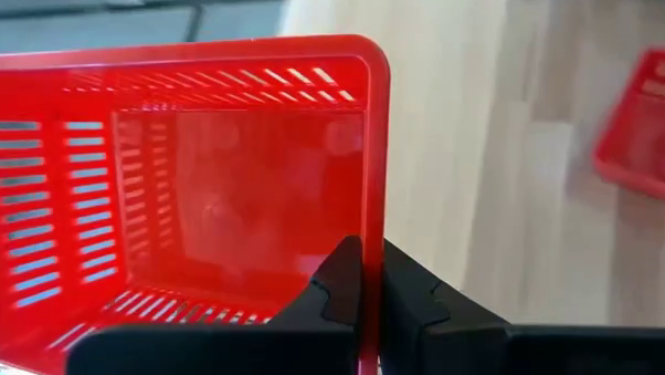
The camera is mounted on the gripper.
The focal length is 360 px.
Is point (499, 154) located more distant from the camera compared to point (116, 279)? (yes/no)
yes
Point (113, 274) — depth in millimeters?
198mm
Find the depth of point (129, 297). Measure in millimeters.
199mm
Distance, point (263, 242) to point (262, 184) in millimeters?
30mm
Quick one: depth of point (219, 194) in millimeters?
189mm
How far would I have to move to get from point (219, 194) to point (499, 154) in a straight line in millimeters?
314mm
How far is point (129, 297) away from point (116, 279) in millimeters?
13mm
